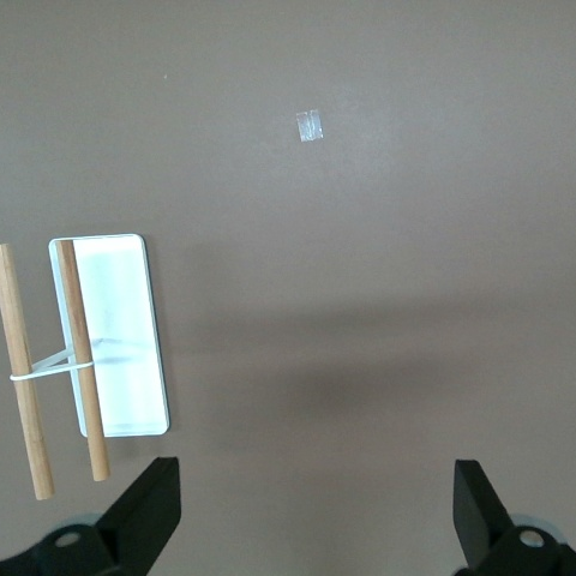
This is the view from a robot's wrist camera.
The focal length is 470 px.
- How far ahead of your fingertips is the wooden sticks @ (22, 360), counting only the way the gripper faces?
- ~24.5 cm
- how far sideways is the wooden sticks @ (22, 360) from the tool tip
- 28.1 cm to the left
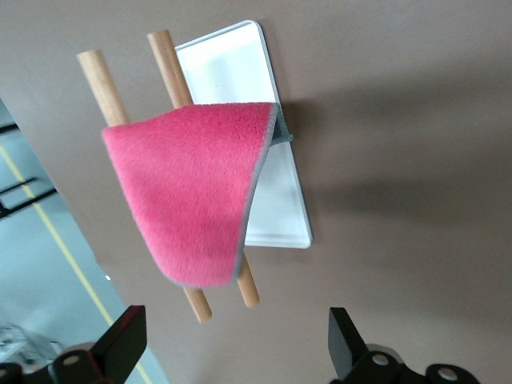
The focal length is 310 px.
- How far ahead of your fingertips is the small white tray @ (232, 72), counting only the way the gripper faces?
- ~15.7 cm
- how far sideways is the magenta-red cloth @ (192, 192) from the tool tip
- 4.0 cm to the left
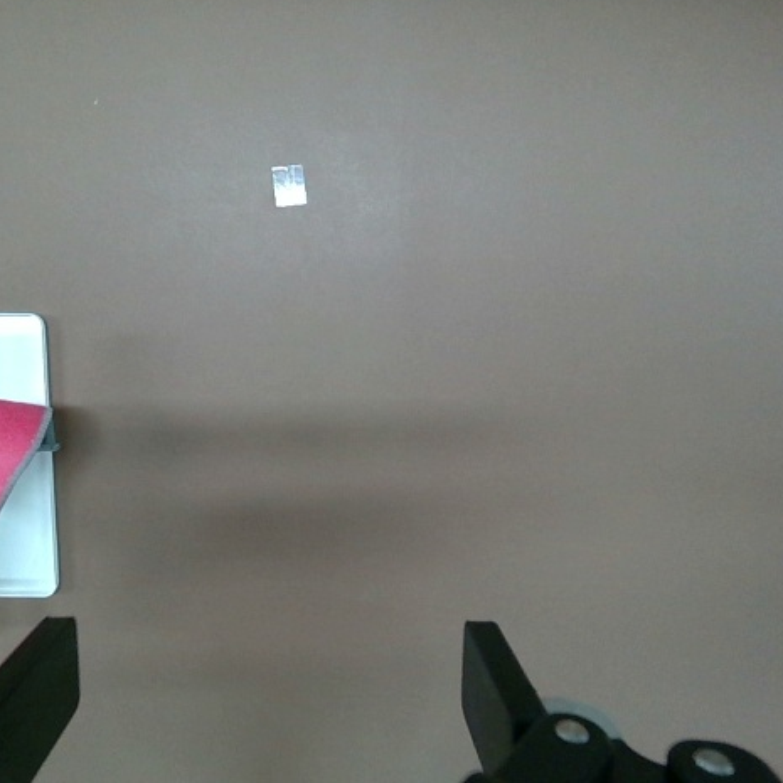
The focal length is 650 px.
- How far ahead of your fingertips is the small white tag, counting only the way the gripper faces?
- ~37.2 cm
